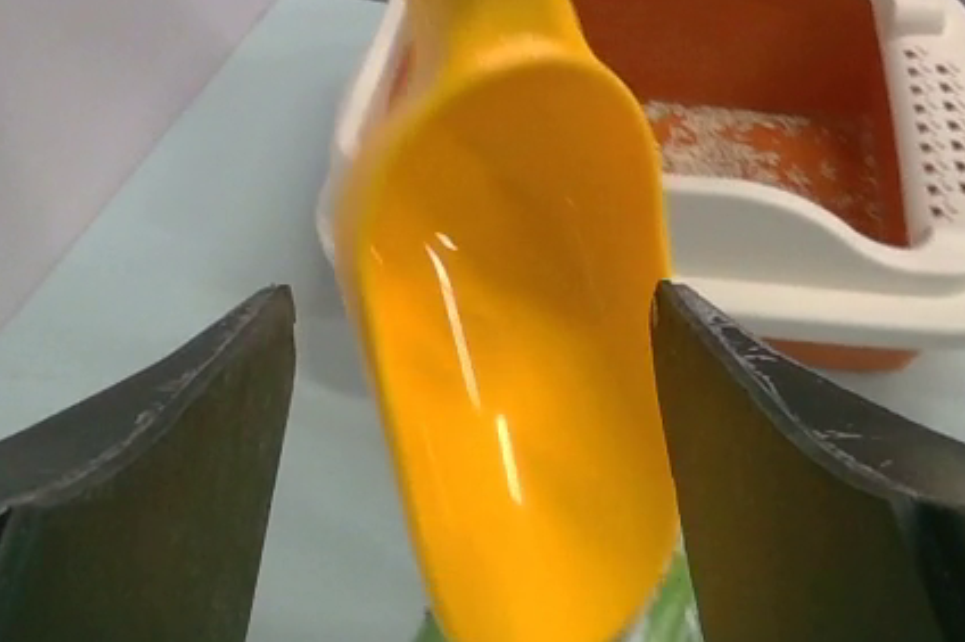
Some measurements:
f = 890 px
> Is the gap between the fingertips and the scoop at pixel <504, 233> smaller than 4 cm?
yes
